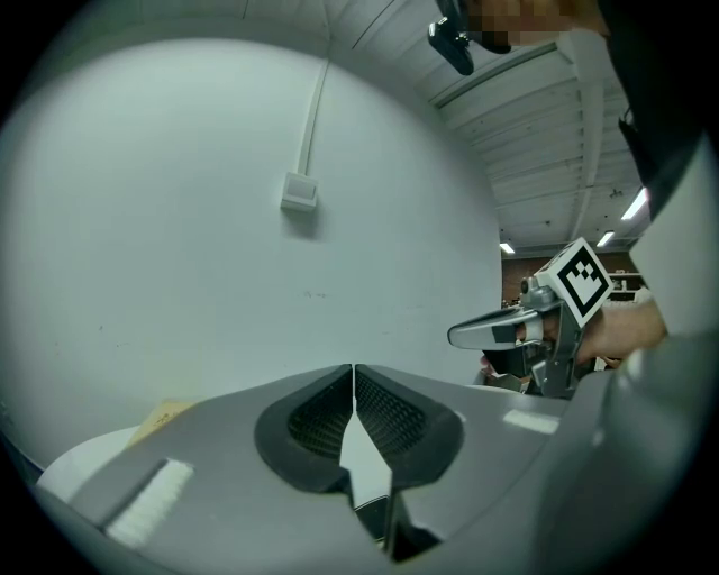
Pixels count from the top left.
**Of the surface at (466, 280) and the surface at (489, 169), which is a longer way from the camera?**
The surface at (489, 169).

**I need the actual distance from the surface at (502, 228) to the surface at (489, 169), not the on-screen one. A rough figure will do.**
~266 cm.

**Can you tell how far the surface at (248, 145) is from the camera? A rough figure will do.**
~33 cm.

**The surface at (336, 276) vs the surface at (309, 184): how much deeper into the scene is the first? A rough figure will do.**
~9 cm.

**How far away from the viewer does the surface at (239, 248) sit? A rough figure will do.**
~35 cm.

